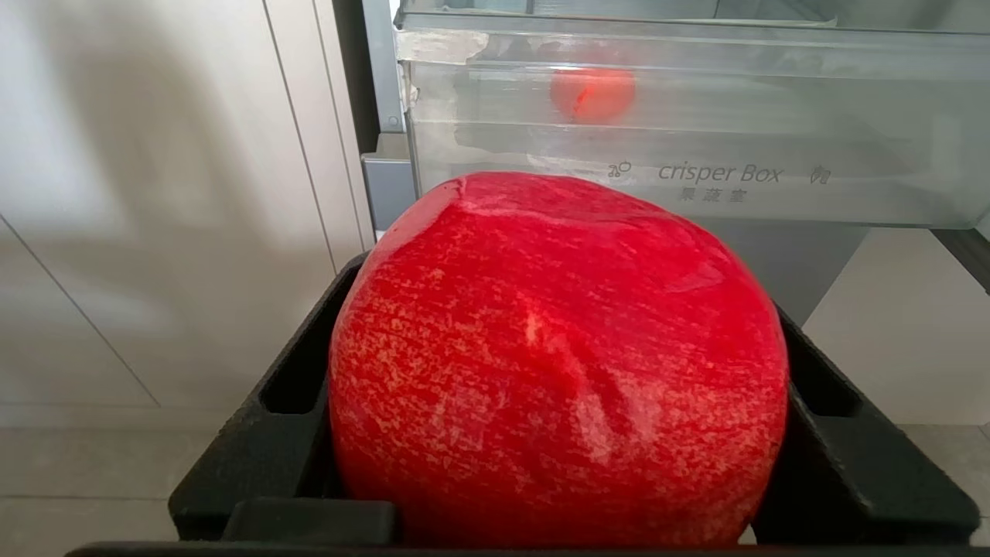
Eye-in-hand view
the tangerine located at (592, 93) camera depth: 327 mm
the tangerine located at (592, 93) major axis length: 55 mm
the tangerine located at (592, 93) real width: 35 mm
